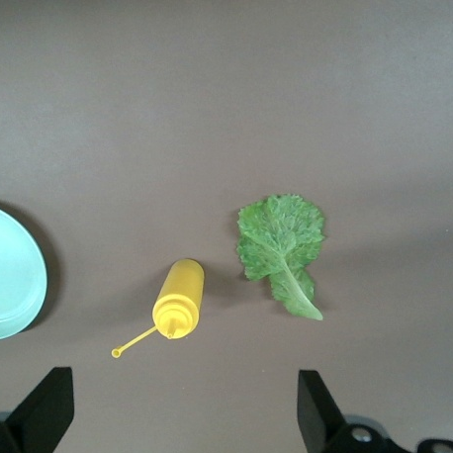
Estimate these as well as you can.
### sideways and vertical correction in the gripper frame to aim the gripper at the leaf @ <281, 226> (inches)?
3.9 inches right and 1.4 inches up

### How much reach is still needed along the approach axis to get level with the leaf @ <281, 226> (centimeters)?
33.2 centimeters

